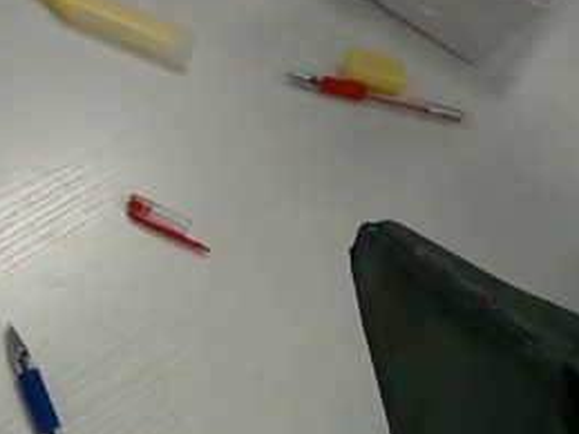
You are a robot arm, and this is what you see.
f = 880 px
Which one is deeper in the image, the spot at 255,397 or the spot at 430,128?
The spot at 430,128.

Which one is deeper in the image, the spot at 551,191 or the spot at 217,124?
The spot at 551,191.

Which one is deeper in the image, the spot at 365,63 or the spot at 126,117?
The spot at 365,63.

Estimate depth: the spot at 209,72.
About 52.9 cm.

Say how far the spot at 551,191 is from the spot at 126,117.
About 29.2 cm.

